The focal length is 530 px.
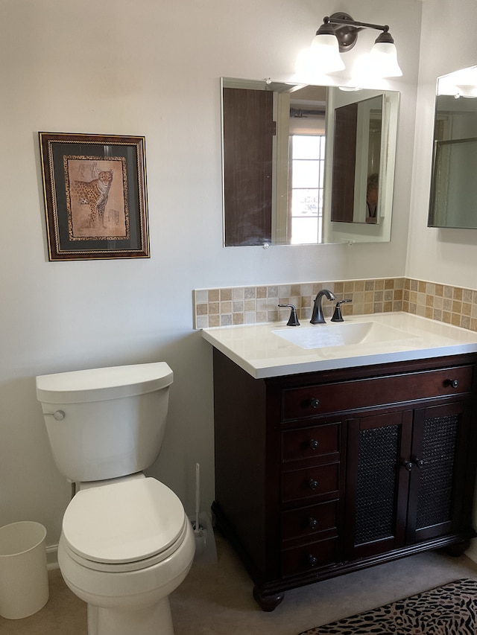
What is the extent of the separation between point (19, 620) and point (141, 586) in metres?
0.73

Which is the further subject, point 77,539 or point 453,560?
point 453,560

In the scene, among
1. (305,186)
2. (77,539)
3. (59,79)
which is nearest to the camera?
(77,539)

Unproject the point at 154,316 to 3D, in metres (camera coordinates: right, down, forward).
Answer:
(-0.33, -0.01, 2.10)

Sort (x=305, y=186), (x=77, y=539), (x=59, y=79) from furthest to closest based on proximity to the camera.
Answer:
(x=305, y=186)
(x=59, y=79)
(x=77, y=539)

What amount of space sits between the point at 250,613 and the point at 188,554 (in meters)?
0.51

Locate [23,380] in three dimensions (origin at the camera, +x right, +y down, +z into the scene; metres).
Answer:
(-0.80, 0.23, 1.96)

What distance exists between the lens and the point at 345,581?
205 cm

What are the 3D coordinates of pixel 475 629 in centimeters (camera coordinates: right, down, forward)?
(80, 105, 178)

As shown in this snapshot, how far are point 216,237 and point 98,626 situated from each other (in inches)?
55.8

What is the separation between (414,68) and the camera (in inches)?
91.0

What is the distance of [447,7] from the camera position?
212cm

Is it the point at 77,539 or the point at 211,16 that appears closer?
the point at 77,539

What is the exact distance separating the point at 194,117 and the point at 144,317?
80 cm

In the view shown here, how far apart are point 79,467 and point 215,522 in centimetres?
74

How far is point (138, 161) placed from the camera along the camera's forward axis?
197 cm

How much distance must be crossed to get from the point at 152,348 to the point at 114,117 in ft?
2.90

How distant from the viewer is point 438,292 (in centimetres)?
228

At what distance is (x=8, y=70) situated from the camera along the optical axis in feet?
5.80

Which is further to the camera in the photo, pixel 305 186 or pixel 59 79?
pixel 305 186

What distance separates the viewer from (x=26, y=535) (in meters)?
2.00

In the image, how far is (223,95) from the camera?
6.67 feet

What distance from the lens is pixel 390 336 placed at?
214cm
